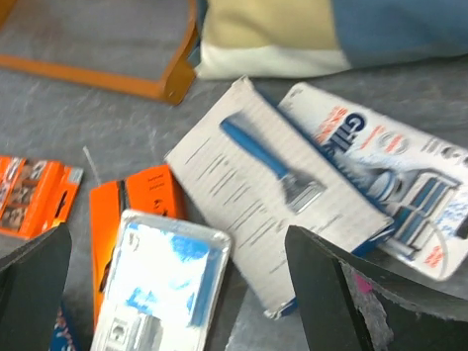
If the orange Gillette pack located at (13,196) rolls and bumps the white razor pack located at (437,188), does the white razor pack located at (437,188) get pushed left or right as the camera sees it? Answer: right
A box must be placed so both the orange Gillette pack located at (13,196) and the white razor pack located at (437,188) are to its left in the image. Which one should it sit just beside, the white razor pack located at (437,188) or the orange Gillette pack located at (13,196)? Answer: the white razor pack
